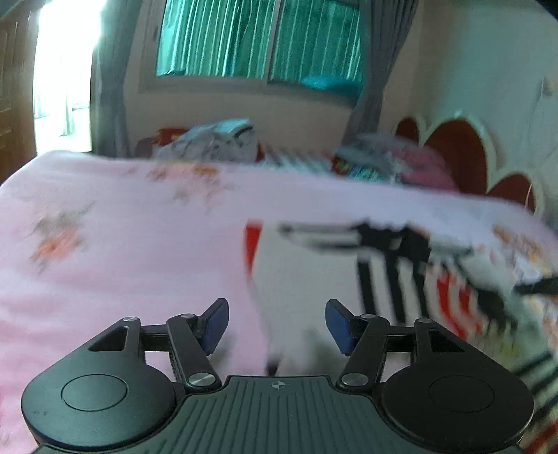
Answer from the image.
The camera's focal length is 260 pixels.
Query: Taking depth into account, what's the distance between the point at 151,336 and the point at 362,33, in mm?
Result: 2243 millimeters
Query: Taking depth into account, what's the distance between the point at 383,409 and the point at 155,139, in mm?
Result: 1724 millimeters
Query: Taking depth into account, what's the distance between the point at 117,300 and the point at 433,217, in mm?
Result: 598 millimeters
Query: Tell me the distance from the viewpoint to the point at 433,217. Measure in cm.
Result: 52.0 centimeters
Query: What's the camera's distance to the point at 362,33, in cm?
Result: 146.4 centimeters
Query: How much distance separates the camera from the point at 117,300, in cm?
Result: 20.2 centimeters
